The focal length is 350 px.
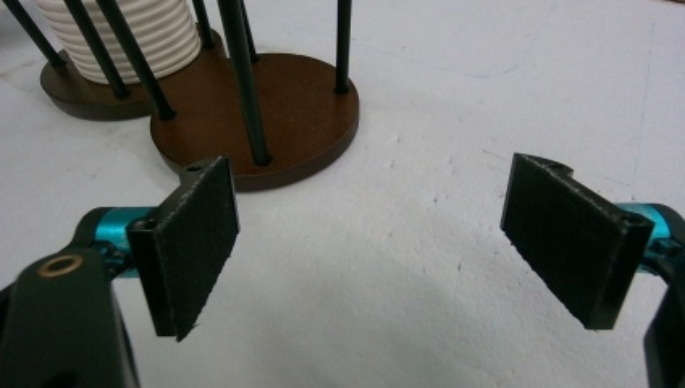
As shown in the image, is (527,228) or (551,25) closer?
(527,228)

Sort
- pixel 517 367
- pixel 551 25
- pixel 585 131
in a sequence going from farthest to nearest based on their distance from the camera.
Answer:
1. pixel 551 25
2. pixel 585 131
3. pixel 517 367

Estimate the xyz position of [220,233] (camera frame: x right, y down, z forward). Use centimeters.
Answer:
(-2.9, 0.9, 8.3)

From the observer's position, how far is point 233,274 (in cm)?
12.8

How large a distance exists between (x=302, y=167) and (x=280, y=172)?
0.033 ft

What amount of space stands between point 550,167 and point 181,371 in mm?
118

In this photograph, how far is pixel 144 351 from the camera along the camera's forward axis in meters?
0.111

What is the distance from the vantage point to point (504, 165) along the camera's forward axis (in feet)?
0.523

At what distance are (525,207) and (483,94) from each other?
12.8 cm

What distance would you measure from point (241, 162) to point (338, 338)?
84mm

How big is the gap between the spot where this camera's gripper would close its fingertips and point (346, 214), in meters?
0.032

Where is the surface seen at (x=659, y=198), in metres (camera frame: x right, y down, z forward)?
(0.133, 0.001, 0.146)

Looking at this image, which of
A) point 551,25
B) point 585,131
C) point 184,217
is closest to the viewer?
point 184,217

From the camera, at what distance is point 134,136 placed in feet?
0.600

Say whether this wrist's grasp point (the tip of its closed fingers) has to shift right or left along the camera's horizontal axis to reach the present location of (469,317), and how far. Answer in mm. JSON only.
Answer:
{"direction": "right", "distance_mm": 33}

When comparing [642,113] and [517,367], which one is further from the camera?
[642,113]

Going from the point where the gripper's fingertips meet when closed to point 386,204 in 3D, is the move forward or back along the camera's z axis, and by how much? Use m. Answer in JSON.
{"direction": "forward", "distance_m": 0.034}

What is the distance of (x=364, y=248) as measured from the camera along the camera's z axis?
133mm

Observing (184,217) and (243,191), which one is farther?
(243,191)

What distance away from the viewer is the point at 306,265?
12.9cm

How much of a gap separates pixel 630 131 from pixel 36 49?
38.0 centimetres

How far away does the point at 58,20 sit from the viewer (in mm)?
171

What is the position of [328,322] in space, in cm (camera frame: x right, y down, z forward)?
(-0.4, 4.2, 11.5)

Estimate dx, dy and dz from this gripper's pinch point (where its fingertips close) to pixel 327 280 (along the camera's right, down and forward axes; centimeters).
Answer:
(-1.4, 2.2, 1.3)

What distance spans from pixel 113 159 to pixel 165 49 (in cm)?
6.9

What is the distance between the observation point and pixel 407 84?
0.670 feet

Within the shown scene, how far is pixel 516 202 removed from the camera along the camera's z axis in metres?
0.091
